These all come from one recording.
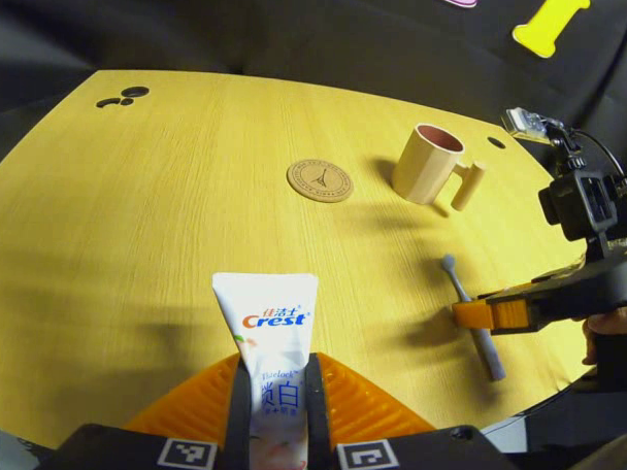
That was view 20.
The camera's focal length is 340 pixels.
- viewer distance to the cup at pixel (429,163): 41.9 cm
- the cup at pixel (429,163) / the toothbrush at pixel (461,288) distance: 19.0 cm
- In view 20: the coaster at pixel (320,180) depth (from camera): 45.3 cm
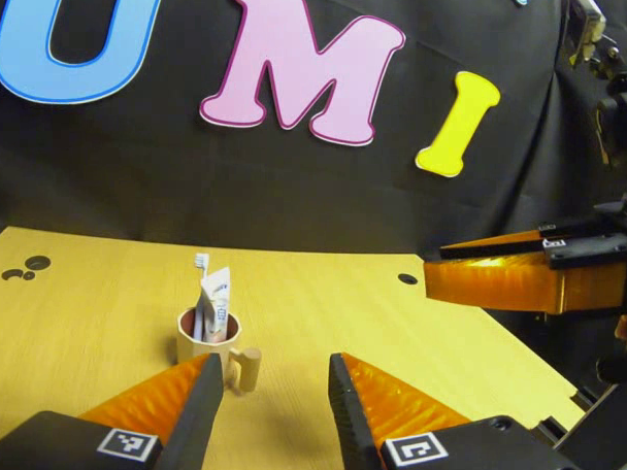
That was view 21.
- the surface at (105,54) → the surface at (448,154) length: 77.0 cm
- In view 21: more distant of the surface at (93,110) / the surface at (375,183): the surface at (375,183)
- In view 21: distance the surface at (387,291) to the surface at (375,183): 28.6 cm
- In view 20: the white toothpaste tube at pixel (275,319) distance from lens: 12.0 cm
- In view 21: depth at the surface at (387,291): 76.1 cm
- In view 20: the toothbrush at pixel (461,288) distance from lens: 37.1 cm
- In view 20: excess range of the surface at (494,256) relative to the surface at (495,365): 15.2 cm
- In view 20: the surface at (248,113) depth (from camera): 53.6 cm
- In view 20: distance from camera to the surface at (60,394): 18.1 cm
